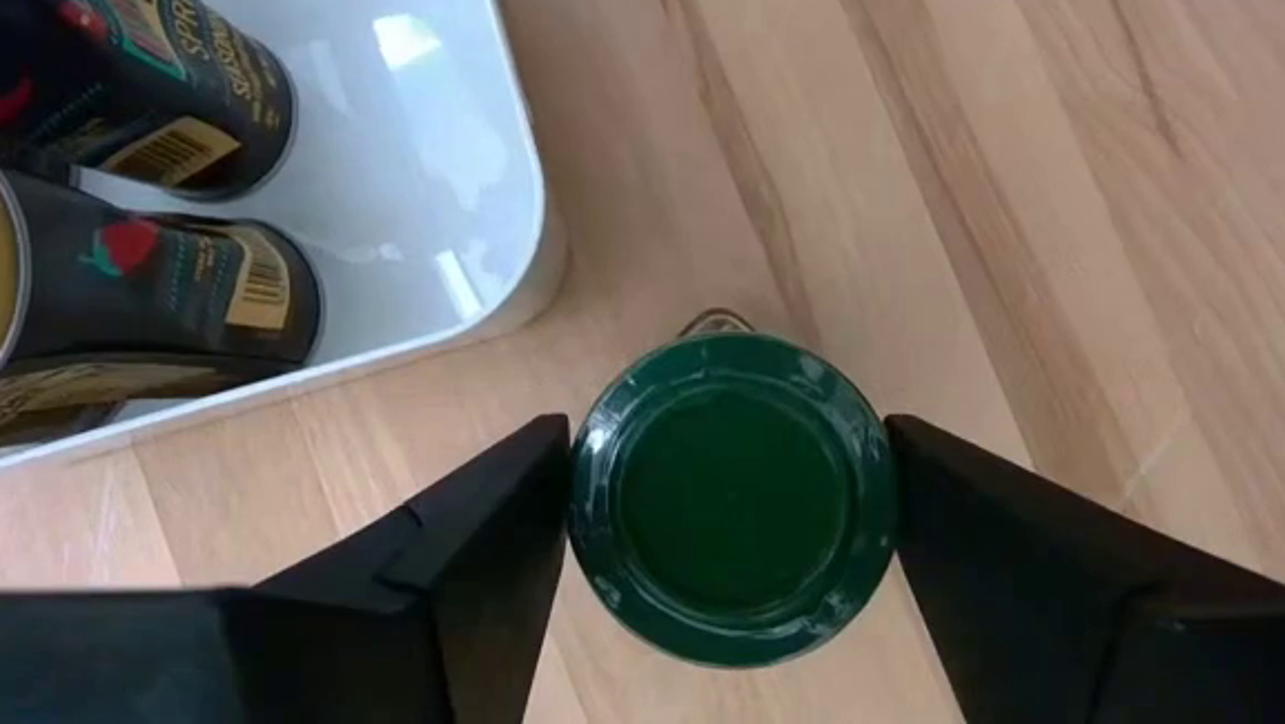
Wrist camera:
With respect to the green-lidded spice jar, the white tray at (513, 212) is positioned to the left in the frame.
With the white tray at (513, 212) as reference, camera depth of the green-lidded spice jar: closer.
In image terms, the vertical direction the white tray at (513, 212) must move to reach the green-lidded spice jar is down.
